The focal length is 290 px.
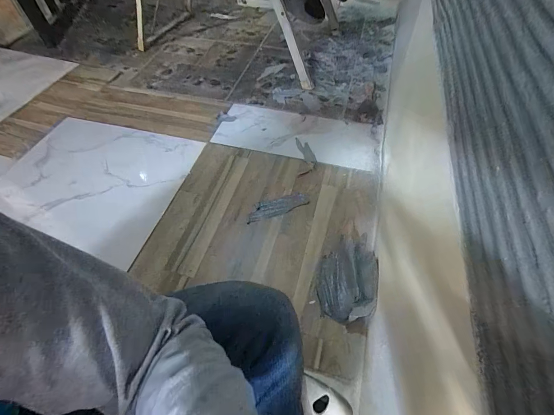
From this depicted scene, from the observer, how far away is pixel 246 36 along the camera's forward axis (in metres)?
1.302

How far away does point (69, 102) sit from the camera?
1050 mm

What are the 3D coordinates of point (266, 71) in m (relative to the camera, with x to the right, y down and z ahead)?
(-0.039, -0.514, 1.090)

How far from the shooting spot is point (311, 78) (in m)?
1.054

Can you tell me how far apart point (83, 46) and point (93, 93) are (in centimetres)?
46.1

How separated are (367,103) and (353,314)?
719 millimetres

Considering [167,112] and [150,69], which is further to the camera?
[150,69]

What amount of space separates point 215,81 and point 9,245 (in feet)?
3.371

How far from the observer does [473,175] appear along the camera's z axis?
9.89 inches

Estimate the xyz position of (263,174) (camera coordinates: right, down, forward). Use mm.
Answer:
(-36, -87, 767)

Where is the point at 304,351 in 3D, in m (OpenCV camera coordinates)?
(0.050, 0.260, 0.520)

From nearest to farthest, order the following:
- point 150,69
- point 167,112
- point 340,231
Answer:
point 340,231 → point 167,112 → point 150,69

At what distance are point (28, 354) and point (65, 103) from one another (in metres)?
1.138

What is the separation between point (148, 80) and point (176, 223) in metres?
0.721

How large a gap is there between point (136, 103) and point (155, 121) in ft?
0.507

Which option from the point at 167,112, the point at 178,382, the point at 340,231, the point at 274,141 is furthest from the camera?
the point at 167,112

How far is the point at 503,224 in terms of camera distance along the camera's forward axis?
19.1 centimetres

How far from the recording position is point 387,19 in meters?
1.364

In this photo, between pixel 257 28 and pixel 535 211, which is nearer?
pixel 535 211

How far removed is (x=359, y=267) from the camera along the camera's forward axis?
59.0cm

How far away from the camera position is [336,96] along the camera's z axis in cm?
100.7

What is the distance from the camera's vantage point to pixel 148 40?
52.14 inches

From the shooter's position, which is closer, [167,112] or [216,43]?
[167,112]
